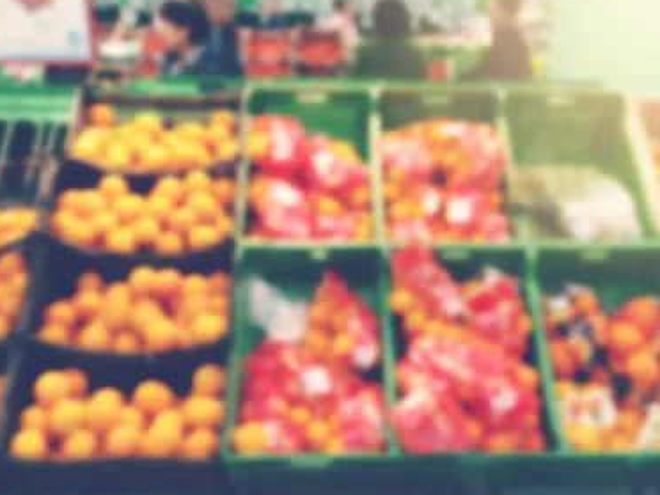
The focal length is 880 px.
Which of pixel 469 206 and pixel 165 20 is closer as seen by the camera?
pixel 469 206

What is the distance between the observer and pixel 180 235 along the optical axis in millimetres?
3077

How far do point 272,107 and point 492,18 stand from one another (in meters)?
2.02

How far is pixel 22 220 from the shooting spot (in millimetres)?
3206

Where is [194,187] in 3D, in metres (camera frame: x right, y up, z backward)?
(-0.49, 0.22, -3.22)

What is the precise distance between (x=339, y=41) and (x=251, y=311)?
463 centimetres

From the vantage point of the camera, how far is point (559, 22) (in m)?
4.96

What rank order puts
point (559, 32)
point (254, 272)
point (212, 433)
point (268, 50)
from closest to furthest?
point (212, 433), point (254, 272), point (559, 32), point (268, 50)

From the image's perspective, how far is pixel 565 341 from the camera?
2996 mm

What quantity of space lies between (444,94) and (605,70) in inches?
64.6

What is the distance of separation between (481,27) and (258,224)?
211 inches

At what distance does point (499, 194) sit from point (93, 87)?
1.74 meters

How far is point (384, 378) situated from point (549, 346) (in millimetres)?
600

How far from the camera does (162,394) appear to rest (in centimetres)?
268

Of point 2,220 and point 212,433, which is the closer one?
point 212,433

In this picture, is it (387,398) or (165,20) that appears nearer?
(387,398)

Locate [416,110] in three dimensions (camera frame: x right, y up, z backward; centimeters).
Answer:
(38, 60, -380)

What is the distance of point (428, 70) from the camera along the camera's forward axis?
7182 millimetres

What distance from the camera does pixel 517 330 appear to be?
291 centimetres

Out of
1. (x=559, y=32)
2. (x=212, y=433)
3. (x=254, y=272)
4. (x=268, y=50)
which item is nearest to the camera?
(x=212, y=433)

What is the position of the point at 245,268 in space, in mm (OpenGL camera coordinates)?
(-297, -75, -3117)

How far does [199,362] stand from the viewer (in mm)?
2809

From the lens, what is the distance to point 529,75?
5292mm
